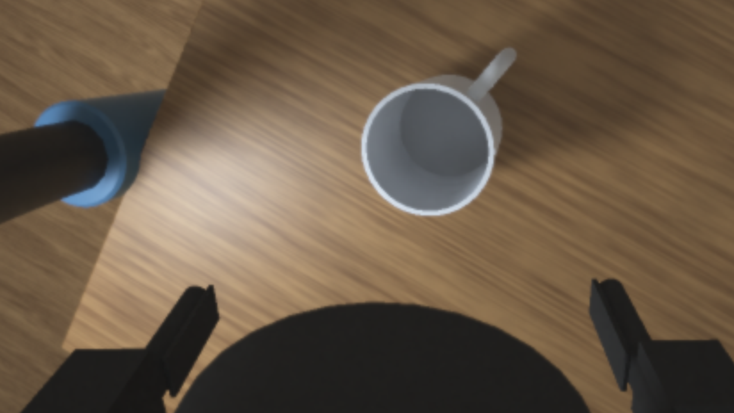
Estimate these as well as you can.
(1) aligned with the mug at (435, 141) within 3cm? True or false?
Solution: False.
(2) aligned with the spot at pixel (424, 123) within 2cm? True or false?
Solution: False.
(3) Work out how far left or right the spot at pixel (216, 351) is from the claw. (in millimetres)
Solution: Laterally, the spot at pixel (216, 351) lies away from the gripper tips by 182mm left.
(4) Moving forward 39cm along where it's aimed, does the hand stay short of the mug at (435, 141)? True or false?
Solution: False.
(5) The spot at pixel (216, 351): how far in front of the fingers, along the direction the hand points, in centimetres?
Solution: The forward offset of the spot at pixel (216, 351) from the gripper's fingertips along the gripper's axis is 26.7cm.
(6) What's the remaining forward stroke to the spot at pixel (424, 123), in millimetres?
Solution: Moving straight along its axis, the tool tip reaches the level of the spot at pixel (424, 123) after 271mm.
